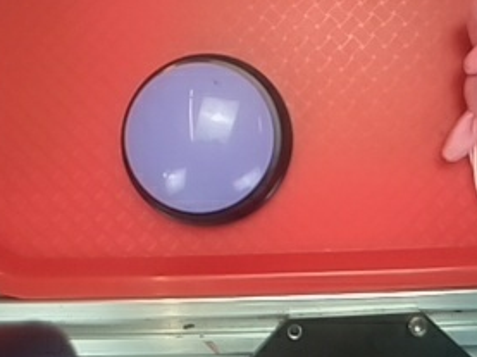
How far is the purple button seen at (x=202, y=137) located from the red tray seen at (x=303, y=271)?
About 8.3 cm.
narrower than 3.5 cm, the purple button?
No.
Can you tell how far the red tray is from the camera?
About 28.3 cm.
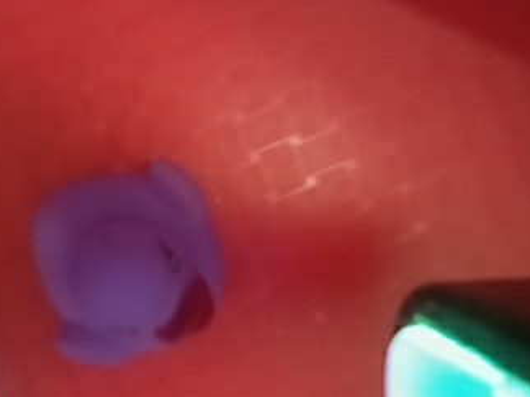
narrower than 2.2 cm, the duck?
No.
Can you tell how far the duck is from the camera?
About 10.1 cm.
